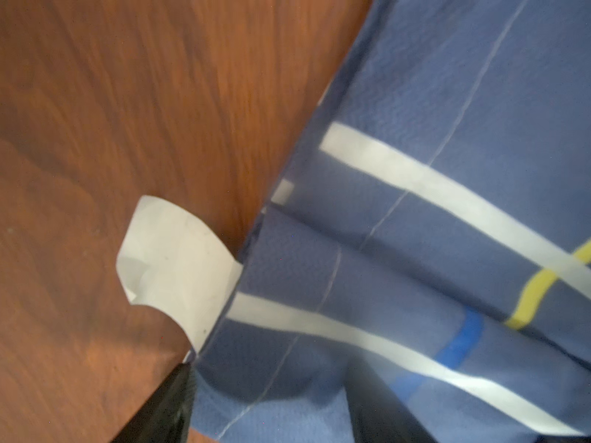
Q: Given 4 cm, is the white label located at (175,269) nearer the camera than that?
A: No.
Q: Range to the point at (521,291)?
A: About 10.1 cm.
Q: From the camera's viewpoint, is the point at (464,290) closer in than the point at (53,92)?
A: No.
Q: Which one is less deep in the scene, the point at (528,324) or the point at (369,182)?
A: The point at (369,182).
